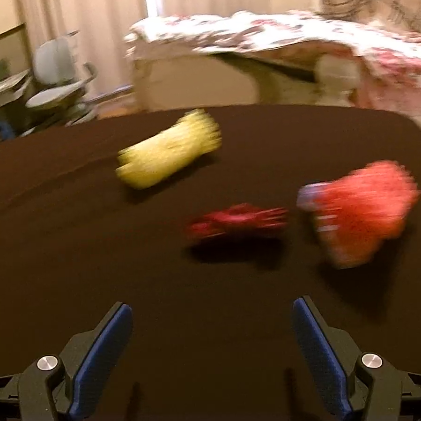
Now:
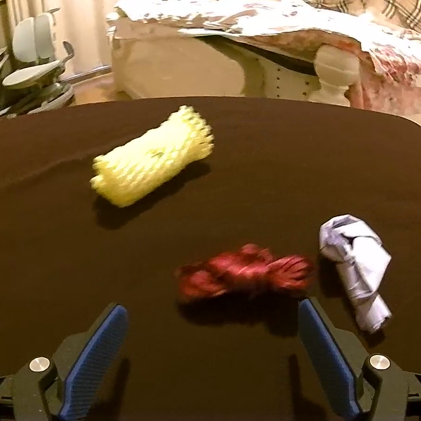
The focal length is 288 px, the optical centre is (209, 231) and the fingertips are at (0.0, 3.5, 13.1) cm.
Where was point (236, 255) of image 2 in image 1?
[232, 211]
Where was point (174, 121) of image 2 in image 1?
[187, 120]
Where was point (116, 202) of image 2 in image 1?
[137, 185]
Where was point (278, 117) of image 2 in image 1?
[279, 117]
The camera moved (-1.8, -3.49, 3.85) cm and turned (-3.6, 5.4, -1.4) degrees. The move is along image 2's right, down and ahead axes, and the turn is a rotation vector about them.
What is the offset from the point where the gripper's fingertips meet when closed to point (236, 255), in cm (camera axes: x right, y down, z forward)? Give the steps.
Same point in image 1: (232, 211)
Lens distortion: small
Without the rotation = (232, 211) rotated by (3.6, -5.4, 1.4) degrees = (206, 193)
Parallax in y = 193 − 255 = -62 px
Pixels from centre = 193 − 231 = -38 px
Depth = (focal length × move down − pixels from centre × move ahead) ÷ parallax = (288 × (-3.49) − (-38) × 3.85) ÷ (-62) = (-1005.12 − (-146.3)) ÷ (-62) = -858.82 ÷ (-62) = 13.9 cm
Right of the camera = (x − centre x) × depth ÷ focal length = (236 − 209) × 13.9 ÷ 288 = 1.3 cm
Down from the camera = (y − centre y) × depth ÷ focal length = (255 − 231) × 13.9 ÷ 288 = 1.2 cm
From the fingertips = (right, down, depth) − fingertips = (1.3, 1.2, 13.9) − (0.0, 3.5, 13.1) = (1.3, -2.3, 0.8) cm
Would the fingertips close on that exact spot? no
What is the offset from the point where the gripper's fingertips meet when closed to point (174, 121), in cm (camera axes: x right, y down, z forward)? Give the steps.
Same point in image 1: (187, 120)
Lens distortion: small
Without the rotation = (187, 120) rotated by (3.6, -5.4, 1.4) degrees = (162, 96)
Parallax in y = 96 − 121 = -25 px
Pixels from centre = 96 − 231 = -135 px
Depth = (focal length × move down − pixels from centre × move ahead) ÷ parallax = (288 × (-3.49) − (-135) × 3.85) ÷ (-25) = (-1005.12 − (-519.75)) ÷ (-25) = -485.37 ÷ (-25) = 19.4 cm
Right of the camera ≈ -2.5 cm
Down from the camera ≈ -7.9 cm
From the fingertips = (right, down, depth) − fingertips = (-2.5, -7.9, 19.4) − (0.0, 3.5, 13.1) = (-2.5, -11.4, 6.3) cm
Would the fingertips close on that exact spot? no
